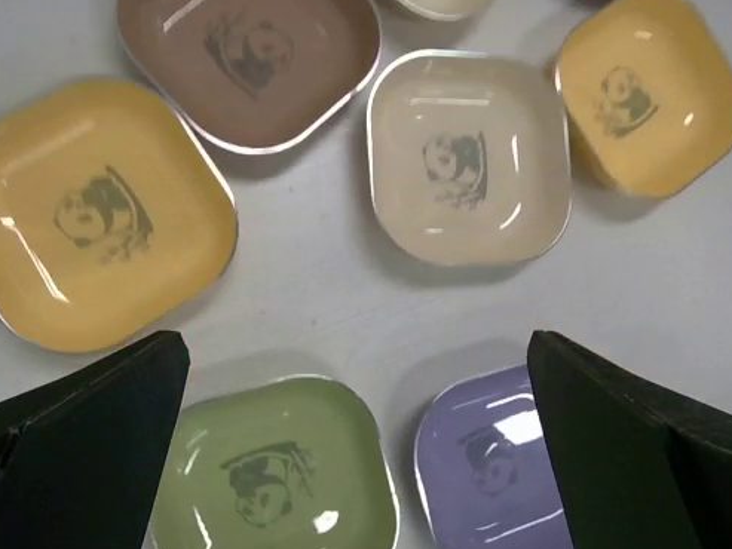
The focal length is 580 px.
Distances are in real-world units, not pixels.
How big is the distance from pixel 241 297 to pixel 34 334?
0.390ft

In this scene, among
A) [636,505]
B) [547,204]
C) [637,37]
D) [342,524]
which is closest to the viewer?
[636,505]

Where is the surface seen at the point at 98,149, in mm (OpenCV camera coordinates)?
(-165, -78, 361)

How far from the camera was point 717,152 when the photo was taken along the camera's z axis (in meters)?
0.433

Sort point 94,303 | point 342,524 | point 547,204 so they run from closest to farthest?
point 94,303, point 342,524, point 547,204

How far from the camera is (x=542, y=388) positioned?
13.9 cm

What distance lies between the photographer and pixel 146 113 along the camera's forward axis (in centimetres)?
35.6

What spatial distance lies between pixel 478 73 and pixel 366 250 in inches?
5.95

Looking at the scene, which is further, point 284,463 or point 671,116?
point 671,116

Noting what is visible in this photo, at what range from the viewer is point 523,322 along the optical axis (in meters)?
0.423

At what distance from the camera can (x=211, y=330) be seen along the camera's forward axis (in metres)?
0.374

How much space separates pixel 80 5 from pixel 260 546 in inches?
14.31

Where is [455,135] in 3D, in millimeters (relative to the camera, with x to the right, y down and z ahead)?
(64, -100, 418)

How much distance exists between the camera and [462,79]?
1.371 ft

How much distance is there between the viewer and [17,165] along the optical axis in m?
0.342

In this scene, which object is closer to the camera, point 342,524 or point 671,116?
point 342,524

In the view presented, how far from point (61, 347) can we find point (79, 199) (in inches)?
3.68

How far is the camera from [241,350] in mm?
378

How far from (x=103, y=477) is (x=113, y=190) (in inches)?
11.58

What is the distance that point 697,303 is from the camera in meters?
0.458

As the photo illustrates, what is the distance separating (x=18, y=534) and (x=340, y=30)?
0.375m

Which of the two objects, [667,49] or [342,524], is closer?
[342,524]

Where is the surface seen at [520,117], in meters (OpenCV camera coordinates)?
(0.113, -0.114, 0.423)
